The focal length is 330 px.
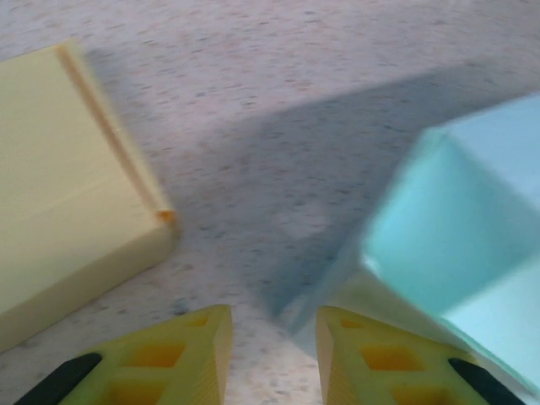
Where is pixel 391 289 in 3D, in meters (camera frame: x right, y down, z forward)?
(0.027, 0.019, 0.072)

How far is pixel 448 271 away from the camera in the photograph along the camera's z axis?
78mm

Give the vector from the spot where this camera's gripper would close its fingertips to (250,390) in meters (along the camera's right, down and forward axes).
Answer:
(-0.010, 0.051, 0.055)

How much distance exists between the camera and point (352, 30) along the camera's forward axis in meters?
0.241

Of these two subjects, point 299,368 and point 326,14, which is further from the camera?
point 326,14

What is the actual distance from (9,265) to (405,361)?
12.7 centimetres

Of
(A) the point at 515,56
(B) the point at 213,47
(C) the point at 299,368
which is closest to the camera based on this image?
(C) the point at 299,368

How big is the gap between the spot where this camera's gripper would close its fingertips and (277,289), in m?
0.074

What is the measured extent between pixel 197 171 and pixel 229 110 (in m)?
0.046

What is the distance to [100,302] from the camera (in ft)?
0.496

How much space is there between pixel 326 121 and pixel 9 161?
0.163m

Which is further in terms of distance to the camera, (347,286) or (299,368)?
(299,368)

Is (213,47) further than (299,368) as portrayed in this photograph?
Yes

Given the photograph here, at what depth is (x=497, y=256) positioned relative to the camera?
0.076m

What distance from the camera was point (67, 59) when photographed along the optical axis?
5.78 inches

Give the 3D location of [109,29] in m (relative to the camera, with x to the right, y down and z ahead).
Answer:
(-0.102, -0.110, 0.206)

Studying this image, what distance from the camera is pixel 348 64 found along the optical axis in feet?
0.750

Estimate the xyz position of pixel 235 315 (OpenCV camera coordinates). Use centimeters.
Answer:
(-1.7, 5.5, 15.9)

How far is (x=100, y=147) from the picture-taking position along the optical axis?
0.439ft

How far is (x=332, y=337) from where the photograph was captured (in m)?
0.072

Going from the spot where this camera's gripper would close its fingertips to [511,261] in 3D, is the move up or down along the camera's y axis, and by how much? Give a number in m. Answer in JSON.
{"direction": "up", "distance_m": 0.021}

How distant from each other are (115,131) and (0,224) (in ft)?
0.175

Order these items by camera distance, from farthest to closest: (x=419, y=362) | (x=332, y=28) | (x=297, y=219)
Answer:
(x=332, y=28), (x=297, y=219), (x=419, y=362)

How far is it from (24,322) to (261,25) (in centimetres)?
21.7

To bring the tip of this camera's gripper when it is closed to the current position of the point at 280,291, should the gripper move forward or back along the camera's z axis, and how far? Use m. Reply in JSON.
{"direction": "forward", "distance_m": 0.073}

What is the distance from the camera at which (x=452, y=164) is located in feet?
0.276

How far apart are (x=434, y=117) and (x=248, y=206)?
0.145 meters
